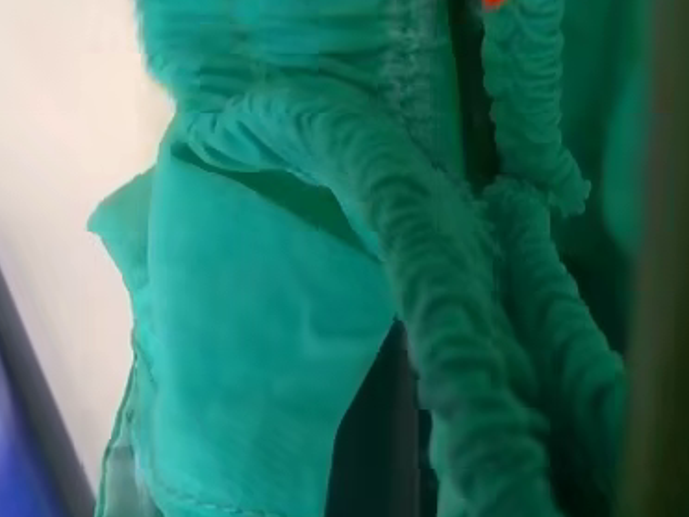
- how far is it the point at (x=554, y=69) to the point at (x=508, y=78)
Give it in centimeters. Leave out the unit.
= 0.5
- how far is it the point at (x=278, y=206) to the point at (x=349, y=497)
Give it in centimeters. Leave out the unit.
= 4.0
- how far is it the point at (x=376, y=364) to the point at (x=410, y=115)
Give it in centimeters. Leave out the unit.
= 2.9
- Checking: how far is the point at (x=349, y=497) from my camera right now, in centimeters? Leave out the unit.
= 6.6
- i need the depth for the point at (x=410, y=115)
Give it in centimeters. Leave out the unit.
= 8.1
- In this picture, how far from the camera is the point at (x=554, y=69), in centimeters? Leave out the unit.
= 8.0
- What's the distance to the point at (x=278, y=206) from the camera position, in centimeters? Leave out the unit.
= 9.4
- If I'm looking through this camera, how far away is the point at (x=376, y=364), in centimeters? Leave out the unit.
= 7.0
